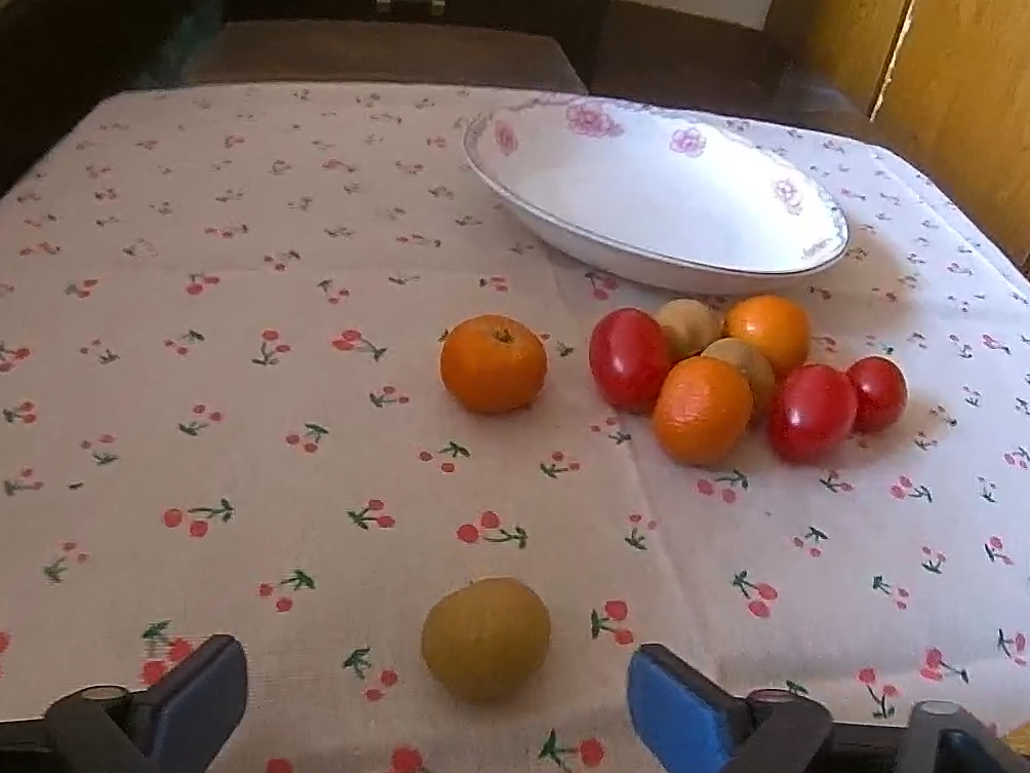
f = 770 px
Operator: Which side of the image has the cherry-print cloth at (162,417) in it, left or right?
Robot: Left.
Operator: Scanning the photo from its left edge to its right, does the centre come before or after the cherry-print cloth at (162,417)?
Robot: After.
